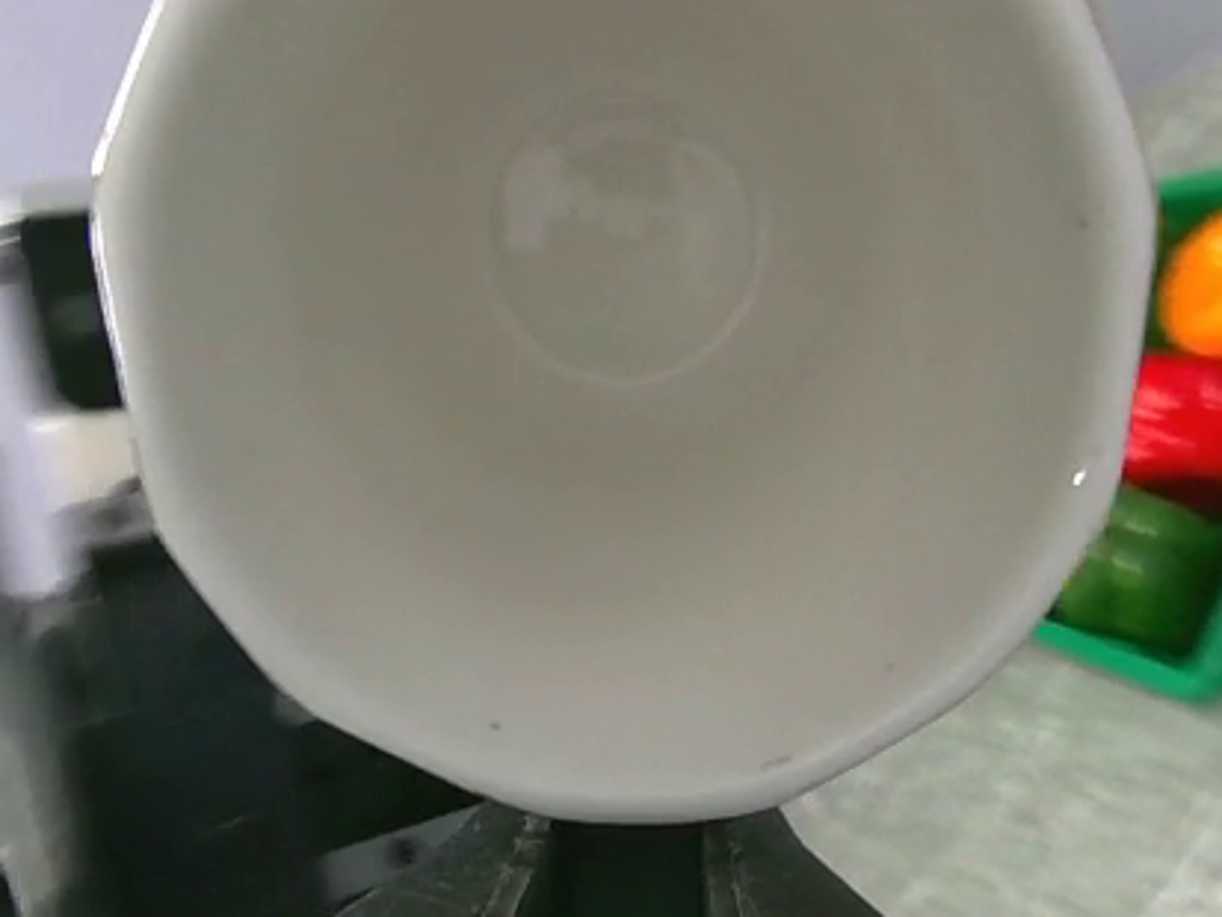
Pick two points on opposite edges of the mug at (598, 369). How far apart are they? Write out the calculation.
True size ≈ 8.4 cm
Edges: (122, 369), (1134, 369)
Apparent size = 1134 − 122 = 1012 px
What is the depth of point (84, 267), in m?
0.230
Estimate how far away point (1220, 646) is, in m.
0.459
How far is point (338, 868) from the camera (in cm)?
21.8
